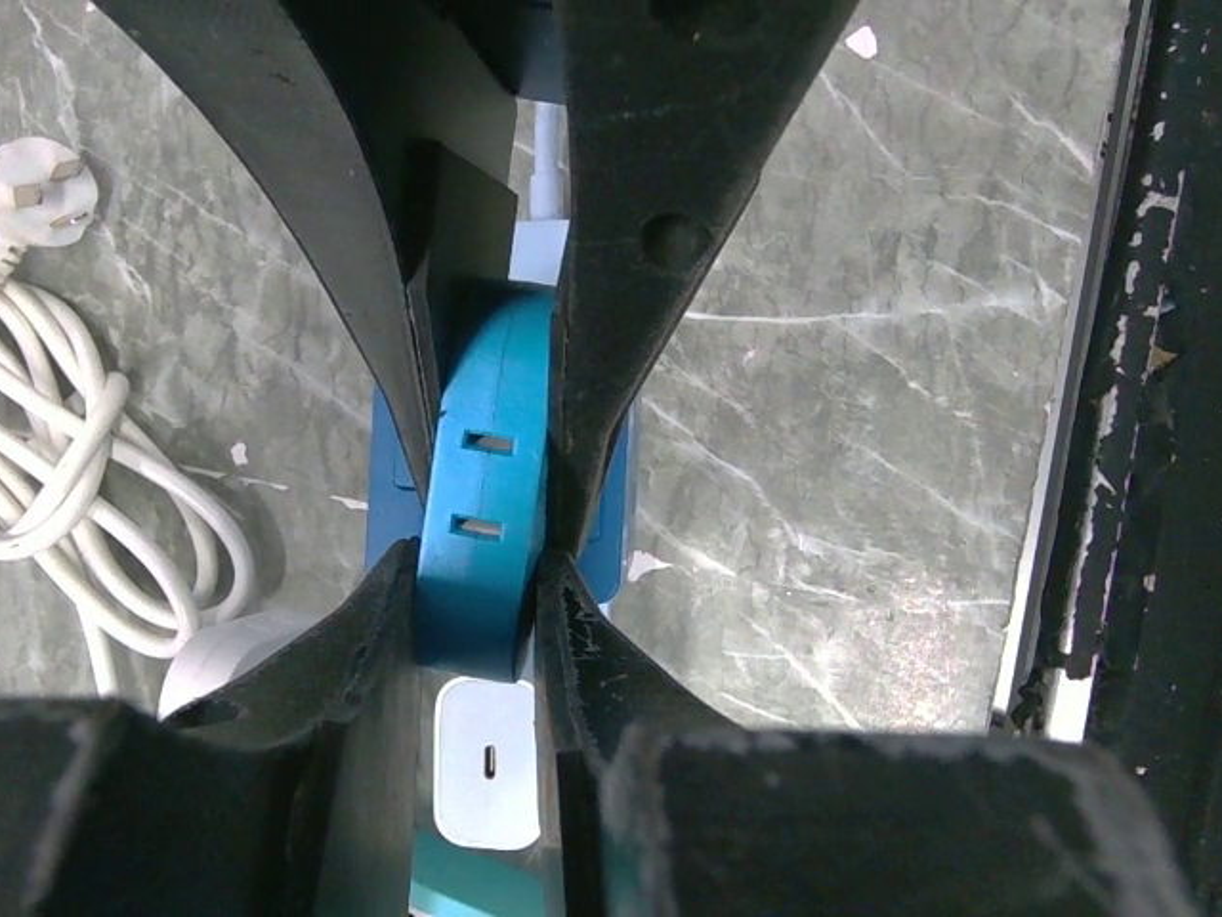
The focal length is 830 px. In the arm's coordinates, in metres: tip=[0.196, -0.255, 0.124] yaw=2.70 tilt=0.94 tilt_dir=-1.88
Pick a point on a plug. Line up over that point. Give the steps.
Plug: pixel (37, 195)
Spot straight below the gripper: (487, 560)
Offset right in the image ≈ -0.170 m
Offset up in the image ≈ 0.108 m
Image right, in the arm's axes = (cos(yaw), sin(yaw)) = (cos(2.70), sin(2.70)) = (-0.904, 0.427)
Image up, in the arm's axes = (-sin(yaw), cos(yaw)) = (-0.427, -0.904)
Move = offset right * image right + offset up * image up = -0.170 * (-0.904, 0.427) + 0.108 * (-0.427, -0.904) = (0.108, -0.170) m
New position = tip + move = (0.196, -0.255) + (0.108, -0.170) = (0.304, -0.425) m
Length of the move = sqrt(0.108^2 + (-0.170)^2) = 0.201 m
Lined up already (within 0.02 m)? 0.201 >= 0.02, so no
